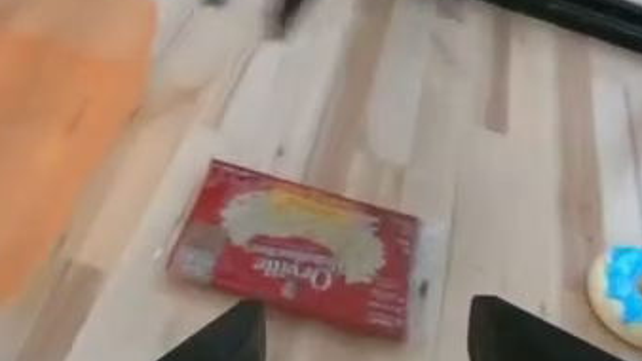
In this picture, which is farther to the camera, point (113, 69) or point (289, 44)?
point (289, 44)

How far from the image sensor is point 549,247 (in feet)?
1.621

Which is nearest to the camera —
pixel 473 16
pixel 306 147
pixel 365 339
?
pixel 365 339

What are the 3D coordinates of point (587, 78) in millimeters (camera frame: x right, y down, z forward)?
(285, -108, 662)

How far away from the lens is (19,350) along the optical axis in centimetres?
35.1

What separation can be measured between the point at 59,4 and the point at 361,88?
0.861 feet

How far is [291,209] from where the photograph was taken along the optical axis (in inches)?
17.36

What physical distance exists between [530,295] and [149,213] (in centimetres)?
28.7

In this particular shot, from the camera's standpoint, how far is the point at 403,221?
1.501ft

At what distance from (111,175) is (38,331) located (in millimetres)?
127

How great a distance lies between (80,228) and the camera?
16.22 inches

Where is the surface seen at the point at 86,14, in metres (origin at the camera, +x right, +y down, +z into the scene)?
(-0.187, -0.132, 0.495)

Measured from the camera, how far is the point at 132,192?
17.37 inches

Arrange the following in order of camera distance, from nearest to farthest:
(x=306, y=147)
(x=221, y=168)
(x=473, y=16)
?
(x=221, y=168) → (x=306, y=147) → (x=473, y=16)

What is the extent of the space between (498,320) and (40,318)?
0.343 m

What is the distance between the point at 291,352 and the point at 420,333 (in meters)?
0.092

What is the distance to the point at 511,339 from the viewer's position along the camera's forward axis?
0.283ft

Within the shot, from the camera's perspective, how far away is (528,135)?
0.579m

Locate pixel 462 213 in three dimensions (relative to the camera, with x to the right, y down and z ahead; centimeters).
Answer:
(11.4, 2.7, 49.6)

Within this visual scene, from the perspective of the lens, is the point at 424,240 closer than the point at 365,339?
No

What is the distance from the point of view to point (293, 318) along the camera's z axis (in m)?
0.404

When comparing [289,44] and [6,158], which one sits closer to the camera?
[6,158]

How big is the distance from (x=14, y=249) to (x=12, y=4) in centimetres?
22.8
